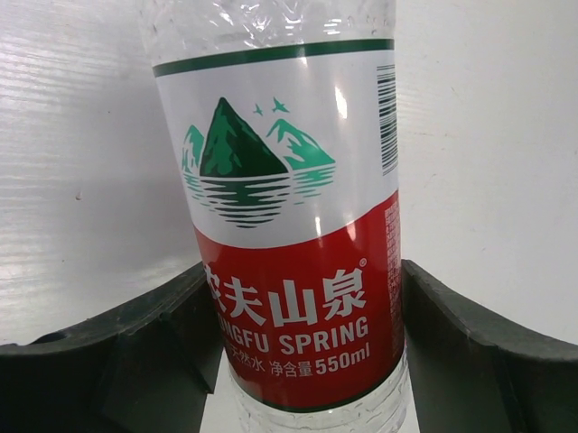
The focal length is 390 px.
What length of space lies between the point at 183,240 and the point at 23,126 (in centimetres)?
7.7

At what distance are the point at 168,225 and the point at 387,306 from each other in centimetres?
12.0

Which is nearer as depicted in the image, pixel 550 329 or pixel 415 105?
pixel 415 105

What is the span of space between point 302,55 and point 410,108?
0.548 feet

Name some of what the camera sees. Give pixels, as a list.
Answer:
- clear plastic bottle (286, 225)

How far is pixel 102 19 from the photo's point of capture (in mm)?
162

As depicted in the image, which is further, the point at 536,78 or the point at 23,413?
the point at 536,78

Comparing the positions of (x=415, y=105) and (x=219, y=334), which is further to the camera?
(x=415, y=105)

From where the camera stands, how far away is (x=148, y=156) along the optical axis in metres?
0.180

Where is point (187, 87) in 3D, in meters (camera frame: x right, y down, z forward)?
(-0.021, -0.027, 0.084)

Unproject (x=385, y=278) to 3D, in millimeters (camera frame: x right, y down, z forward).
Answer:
(26, 17, 104)

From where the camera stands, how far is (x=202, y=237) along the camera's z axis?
103 mm

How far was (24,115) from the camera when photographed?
0.161m

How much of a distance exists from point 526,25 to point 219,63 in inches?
10.07

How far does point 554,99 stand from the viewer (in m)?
0.271

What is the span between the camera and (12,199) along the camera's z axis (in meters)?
0.166

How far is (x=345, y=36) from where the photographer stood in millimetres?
79

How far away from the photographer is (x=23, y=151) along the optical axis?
0.535 ft
